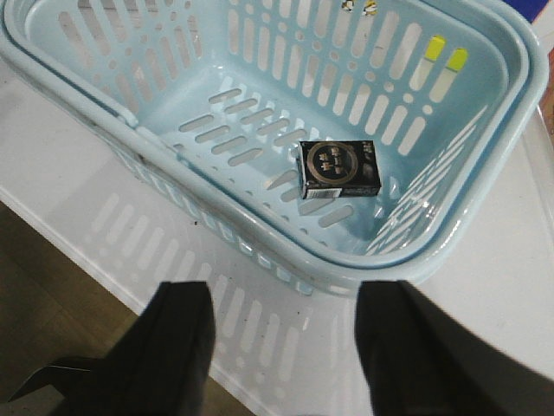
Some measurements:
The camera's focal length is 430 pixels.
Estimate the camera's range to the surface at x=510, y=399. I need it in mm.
65

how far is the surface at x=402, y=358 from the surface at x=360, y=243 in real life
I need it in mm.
318

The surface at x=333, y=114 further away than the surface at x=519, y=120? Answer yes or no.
yes

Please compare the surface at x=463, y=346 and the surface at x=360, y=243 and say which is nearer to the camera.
surface at x=463, y=346

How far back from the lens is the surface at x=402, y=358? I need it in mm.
84

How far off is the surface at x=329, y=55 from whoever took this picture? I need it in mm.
386

